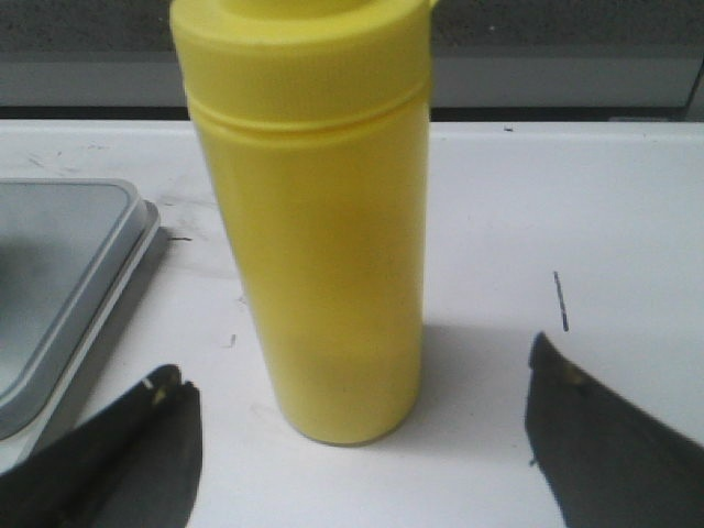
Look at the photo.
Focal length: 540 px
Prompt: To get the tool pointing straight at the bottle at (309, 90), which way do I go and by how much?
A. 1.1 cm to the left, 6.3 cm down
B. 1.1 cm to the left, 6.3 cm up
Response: B

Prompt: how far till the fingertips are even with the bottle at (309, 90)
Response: 1.8 cm

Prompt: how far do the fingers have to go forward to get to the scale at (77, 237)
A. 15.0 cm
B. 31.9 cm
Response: A

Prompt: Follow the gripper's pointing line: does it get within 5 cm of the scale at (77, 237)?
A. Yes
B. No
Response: B

